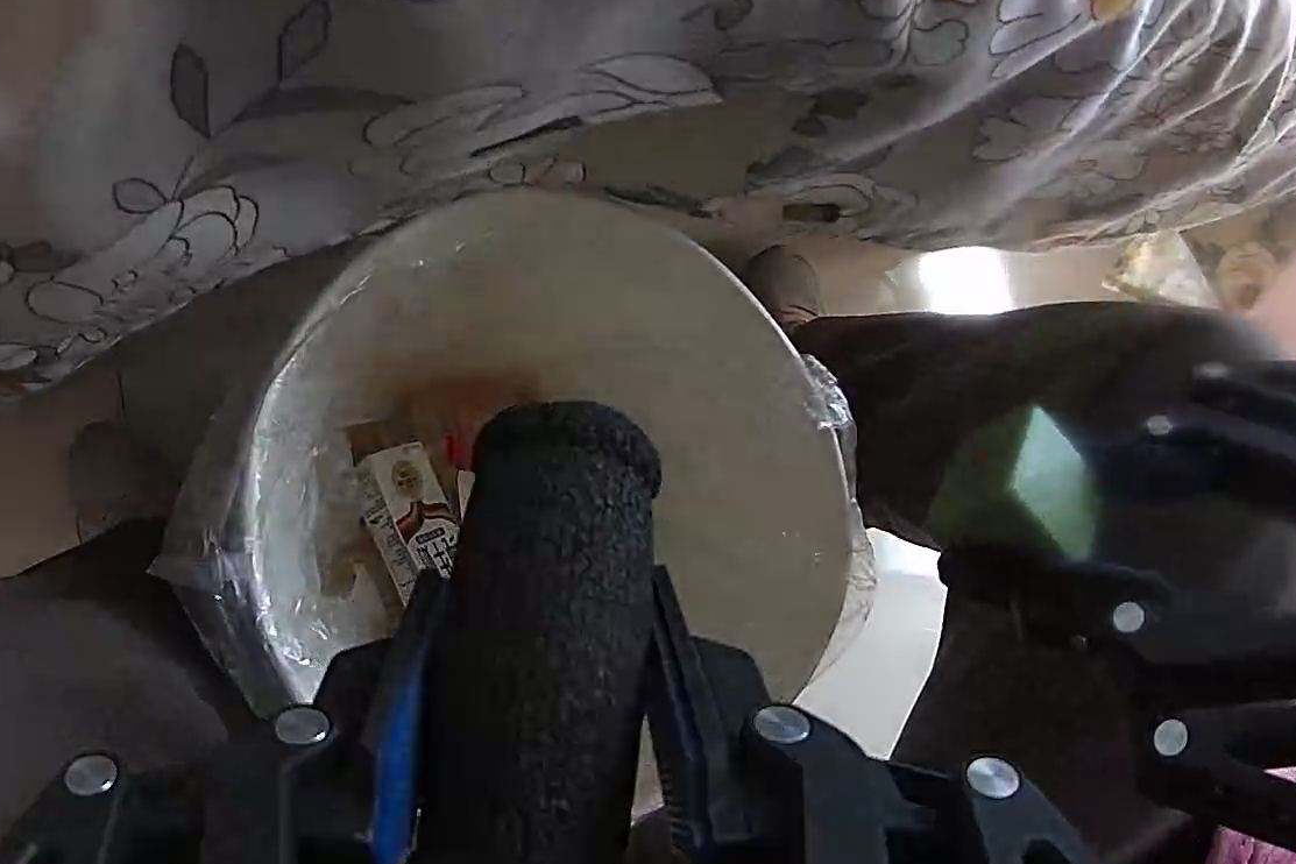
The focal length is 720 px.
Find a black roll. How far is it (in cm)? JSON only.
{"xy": [537, 659], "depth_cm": 8.9}
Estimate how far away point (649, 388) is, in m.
0.38
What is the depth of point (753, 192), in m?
0.23
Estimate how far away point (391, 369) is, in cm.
38.7
